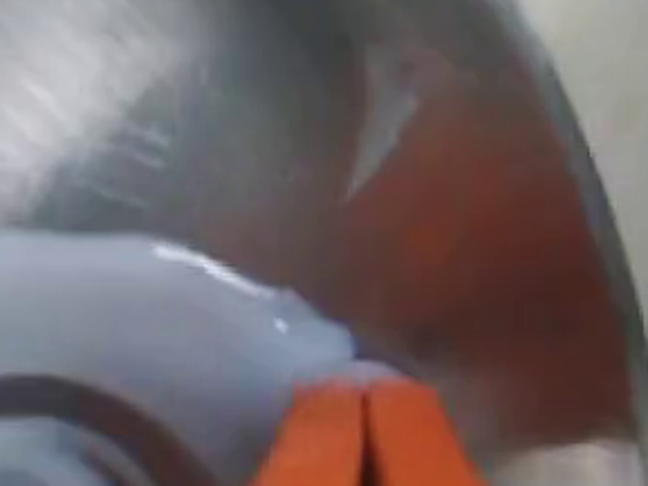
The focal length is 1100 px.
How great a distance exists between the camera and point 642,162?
0.131 meters

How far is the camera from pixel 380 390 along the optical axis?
0.374 ft

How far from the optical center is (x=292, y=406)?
0.110 m

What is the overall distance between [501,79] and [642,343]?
1.50 inches

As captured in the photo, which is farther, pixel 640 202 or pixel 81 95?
pixel 640 202

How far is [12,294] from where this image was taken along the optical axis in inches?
4.32

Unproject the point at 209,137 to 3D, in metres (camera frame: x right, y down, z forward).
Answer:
(-0.012, -0.011, 0.112)

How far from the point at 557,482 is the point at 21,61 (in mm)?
78

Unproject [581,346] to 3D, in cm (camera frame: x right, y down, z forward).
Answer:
(3.0, 1.2, 13.0)

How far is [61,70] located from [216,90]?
0.015m

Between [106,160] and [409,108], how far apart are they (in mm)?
32

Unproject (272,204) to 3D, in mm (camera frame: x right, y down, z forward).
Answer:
(-5, -4, 115)

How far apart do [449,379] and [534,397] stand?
1.1 cm

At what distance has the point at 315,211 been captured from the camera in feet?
0.383

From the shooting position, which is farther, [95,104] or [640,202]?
[640,202]

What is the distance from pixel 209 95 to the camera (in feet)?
0.362

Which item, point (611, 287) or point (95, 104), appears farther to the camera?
point (611, 287)

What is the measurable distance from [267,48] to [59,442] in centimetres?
4.5

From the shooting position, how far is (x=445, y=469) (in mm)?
97

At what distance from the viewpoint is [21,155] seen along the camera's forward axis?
0.107m

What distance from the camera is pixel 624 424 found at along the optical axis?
5.27 inches
